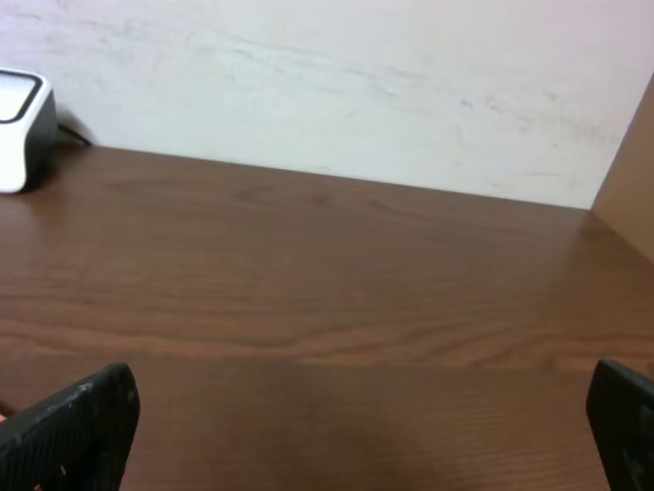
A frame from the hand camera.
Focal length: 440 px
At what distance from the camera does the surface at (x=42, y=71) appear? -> 528 mm
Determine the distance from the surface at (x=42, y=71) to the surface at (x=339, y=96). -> 347 mm
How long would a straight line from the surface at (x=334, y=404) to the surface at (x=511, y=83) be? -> 500 mm
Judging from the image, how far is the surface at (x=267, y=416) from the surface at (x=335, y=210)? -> 303 mm
